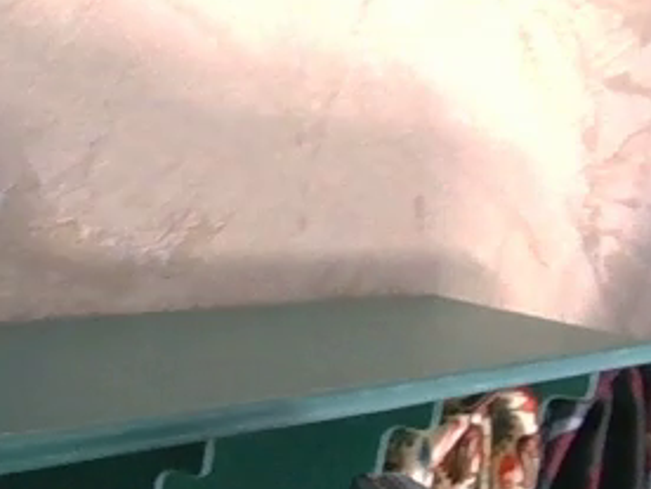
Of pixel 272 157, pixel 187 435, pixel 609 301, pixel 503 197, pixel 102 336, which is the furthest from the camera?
pixel 609 301

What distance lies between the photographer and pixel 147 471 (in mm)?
160

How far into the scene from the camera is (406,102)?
0.980 feet

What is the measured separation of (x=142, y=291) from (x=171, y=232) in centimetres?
1.6

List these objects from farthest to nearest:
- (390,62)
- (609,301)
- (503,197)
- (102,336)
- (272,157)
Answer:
(609,301)
(503,197)
(390,62)
(272,157)
(102,336)

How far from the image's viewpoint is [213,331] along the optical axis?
21.4cm

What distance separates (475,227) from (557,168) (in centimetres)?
4.6

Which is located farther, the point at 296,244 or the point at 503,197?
the point at 503,197

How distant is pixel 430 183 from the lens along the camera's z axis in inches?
12.43

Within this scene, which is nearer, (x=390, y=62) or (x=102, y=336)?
(x=102, y=336)

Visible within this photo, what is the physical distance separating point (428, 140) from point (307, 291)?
59 mm

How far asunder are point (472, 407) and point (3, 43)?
0.126m

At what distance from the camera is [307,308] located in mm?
269

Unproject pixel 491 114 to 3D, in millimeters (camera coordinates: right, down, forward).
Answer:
(49, -39, 331)

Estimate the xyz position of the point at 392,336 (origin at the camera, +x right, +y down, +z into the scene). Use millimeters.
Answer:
(14, 20, 225)

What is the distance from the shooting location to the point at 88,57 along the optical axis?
21.7 cm

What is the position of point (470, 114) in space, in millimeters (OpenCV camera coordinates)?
(41, -38, 323)

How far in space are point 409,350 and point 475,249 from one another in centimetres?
13.9

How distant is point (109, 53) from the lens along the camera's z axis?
0.724 feet

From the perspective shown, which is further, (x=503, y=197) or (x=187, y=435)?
(x=503, y=197)

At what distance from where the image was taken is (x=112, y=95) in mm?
223

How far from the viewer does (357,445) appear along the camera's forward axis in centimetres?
20.6

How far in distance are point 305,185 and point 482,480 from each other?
0.089 meters
